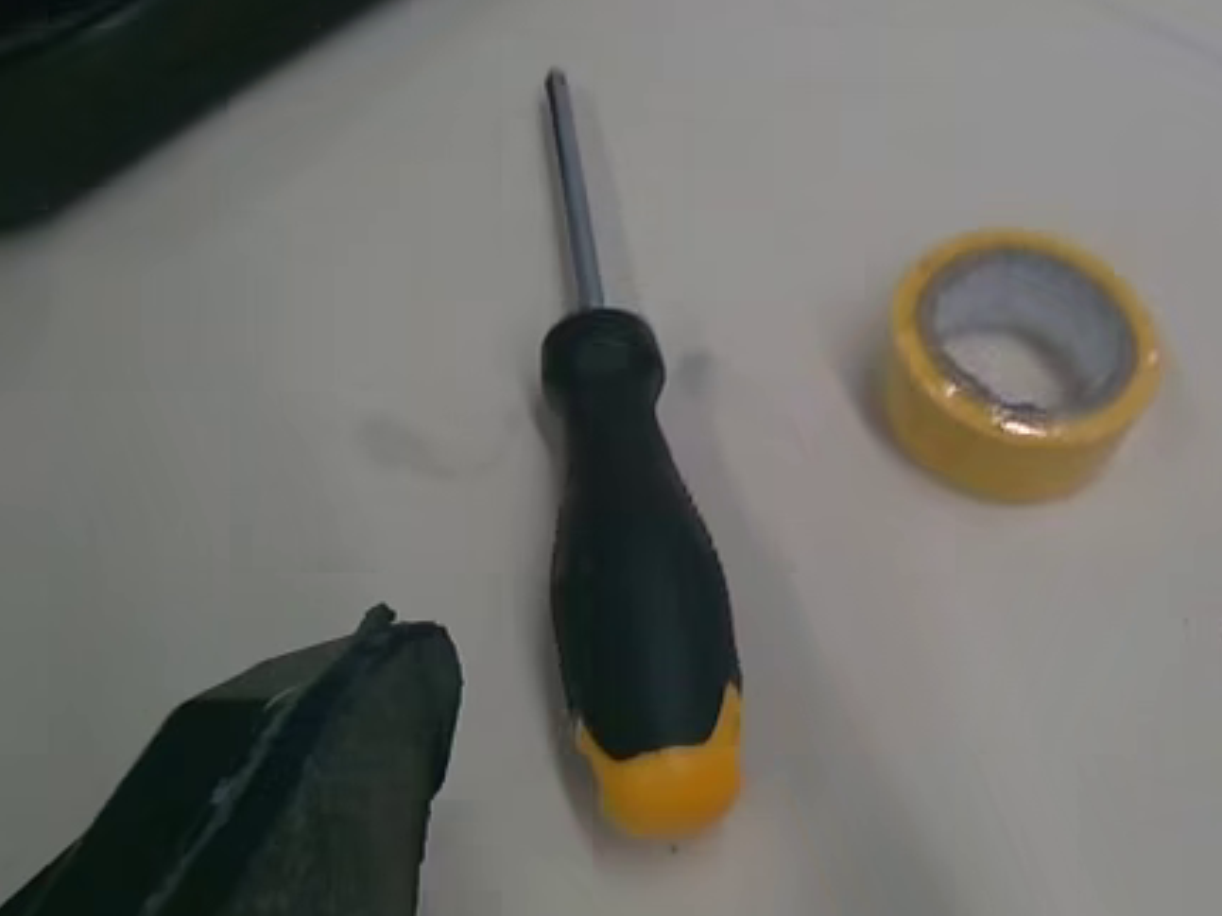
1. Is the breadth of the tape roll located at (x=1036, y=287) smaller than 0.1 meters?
yes
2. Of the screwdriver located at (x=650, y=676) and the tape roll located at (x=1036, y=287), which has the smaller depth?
the screwdriver
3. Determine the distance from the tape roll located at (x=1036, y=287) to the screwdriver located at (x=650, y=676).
4.0 inches
